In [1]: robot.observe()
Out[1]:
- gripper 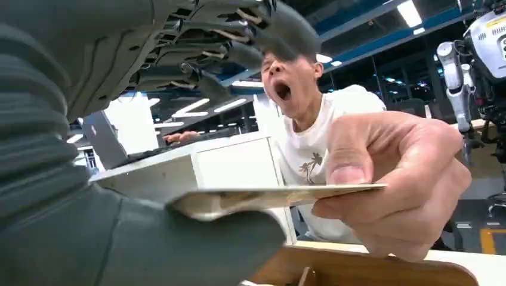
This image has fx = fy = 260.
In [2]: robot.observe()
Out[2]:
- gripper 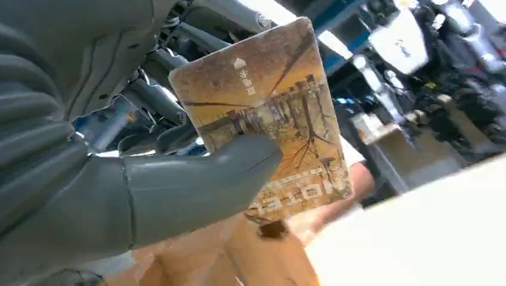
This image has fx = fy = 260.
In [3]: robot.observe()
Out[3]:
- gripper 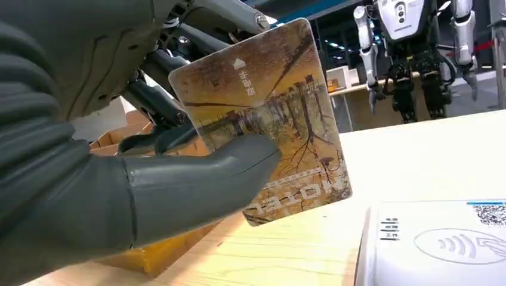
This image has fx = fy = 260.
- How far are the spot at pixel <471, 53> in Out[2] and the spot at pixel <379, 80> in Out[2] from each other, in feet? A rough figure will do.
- 2 feet
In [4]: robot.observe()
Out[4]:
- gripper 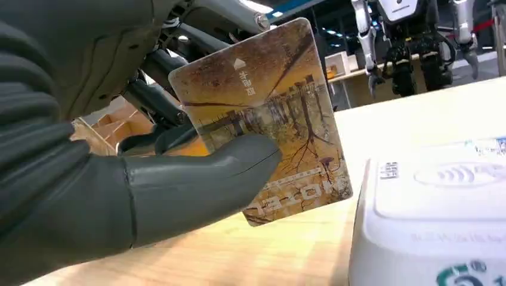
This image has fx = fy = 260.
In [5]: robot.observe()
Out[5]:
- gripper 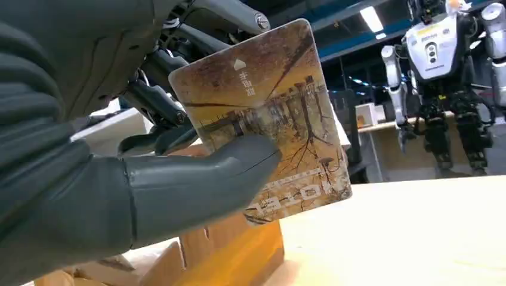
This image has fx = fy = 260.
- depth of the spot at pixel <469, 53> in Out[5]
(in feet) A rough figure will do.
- 6 feet
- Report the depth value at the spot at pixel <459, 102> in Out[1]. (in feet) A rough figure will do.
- 6 feet
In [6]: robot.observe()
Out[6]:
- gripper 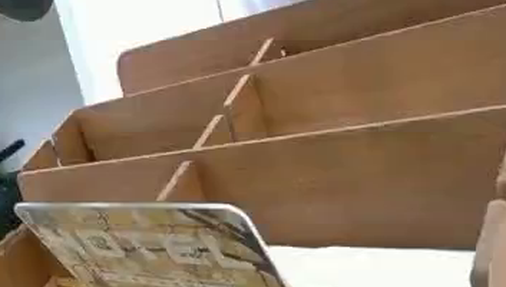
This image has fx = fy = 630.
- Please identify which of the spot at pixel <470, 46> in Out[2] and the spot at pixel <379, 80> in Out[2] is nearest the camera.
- the spot at pixel <470, 46> in Out[2]
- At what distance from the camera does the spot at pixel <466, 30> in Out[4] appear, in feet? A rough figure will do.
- 6 feet
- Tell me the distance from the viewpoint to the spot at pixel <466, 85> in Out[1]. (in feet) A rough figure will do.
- 6 feet
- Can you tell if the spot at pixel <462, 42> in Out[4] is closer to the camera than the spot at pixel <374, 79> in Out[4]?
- yep
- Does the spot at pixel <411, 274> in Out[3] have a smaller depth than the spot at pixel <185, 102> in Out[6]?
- yep
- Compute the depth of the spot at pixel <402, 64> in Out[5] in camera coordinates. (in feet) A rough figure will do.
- 7 feet
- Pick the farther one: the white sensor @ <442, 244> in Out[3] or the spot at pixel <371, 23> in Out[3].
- the spot at pixel <371, 23> in Out[3]
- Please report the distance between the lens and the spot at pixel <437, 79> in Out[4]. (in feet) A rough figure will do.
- 6 feet
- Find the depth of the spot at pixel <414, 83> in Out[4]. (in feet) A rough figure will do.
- 7 feet
